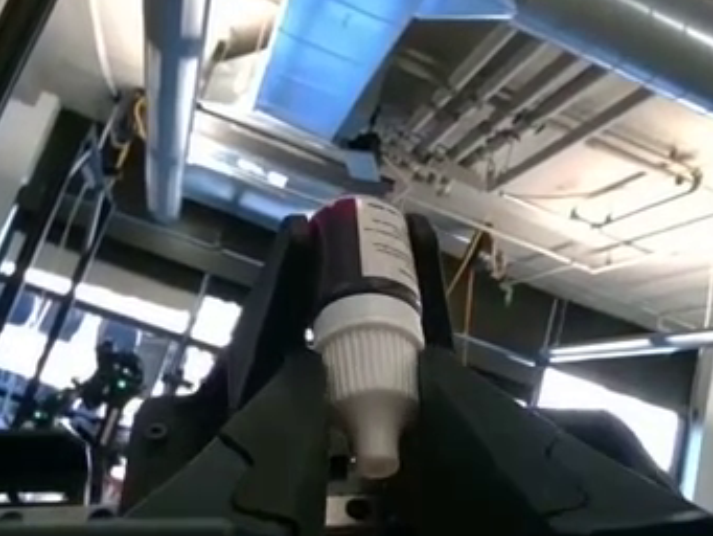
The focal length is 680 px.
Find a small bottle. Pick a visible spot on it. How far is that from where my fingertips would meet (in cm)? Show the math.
Where the fingertips would meet: at (383, 386), depth ≈ 10.9 cm
Small bottle: at (366, 323), depth ≈ 10.3 cm
Forward = object depth − fingertip depth = 10.3 − 10.9 = -0.6 cm
Right of the fingertips ≈ -0.3 cm
Down from the fingertips ≈ -1.0 cm
Total distance = √(forward² + right² + down²) = √((-0.6)² + (-0.3)² + (-1.0)²) = 1.2 cm
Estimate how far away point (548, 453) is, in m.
0.071
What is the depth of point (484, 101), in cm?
318.7
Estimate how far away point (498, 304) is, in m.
4.815
